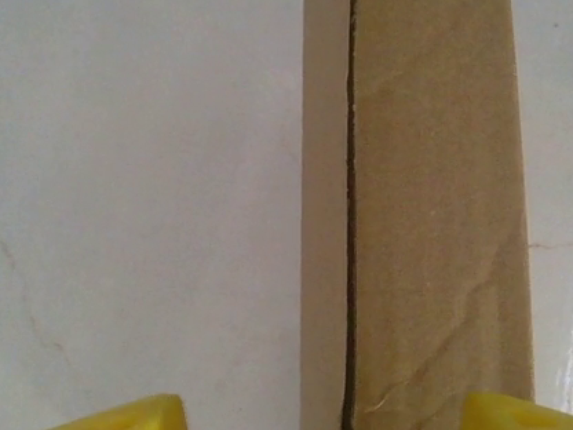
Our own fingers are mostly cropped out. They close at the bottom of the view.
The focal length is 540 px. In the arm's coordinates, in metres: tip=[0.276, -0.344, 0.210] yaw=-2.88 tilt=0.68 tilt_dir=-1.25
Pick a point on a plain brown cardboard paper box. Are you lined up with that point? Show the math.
Plain brown cardboard paper box: pixel (416, 262)
Going straight down, the gripper lands at: (331, 401)
Gap right in the image: about 0.021 m
Gap up in the image: about 0.033 m
Image right, in the arm's axes = (cos(yaw), sin(yaw)) = (cos(-2.88), sin(-2.88)) = (-0.966, -0.259)
Image up, in the arm's axes = (-sin(yaw), cos(yaw)) = (0.259, -0.966)
Move = gap right * image right + gap up * image up = 0.021 * (-0.966, -0.259) + 0.033 * (0.259, -0.966) = (-0.012, -0.037) m
Goal = tip + move = (0.276, -0.344) + (-0.012, -0.037) = (0.264, -0.381) m
Distance to move = sqrt((-0.012)^2 + (-0.037)^2) = 0.039 m
Lined up (within 0.02 m)? 0.039 >= 0.02, so no
